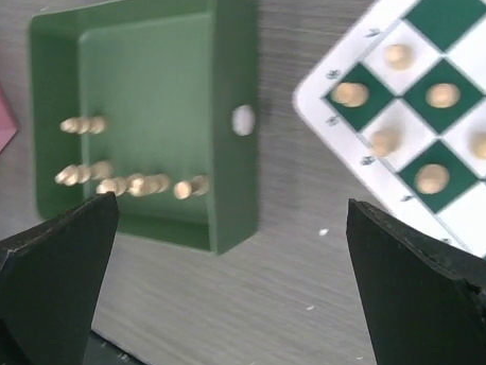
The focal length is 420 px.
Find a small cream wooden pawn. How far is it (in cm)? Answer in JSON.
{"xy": [432, 177], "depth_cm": 25.6}
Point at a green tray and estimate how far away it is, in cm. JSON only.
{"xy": [161, 63], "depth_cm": 36.3}
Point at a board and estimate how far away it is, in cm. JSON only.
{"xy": [482, 7], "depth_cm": 24.9}
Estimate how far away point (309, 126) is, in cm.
30.8
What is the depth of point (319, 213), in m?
0.309
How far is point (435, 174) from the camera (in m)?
0.256
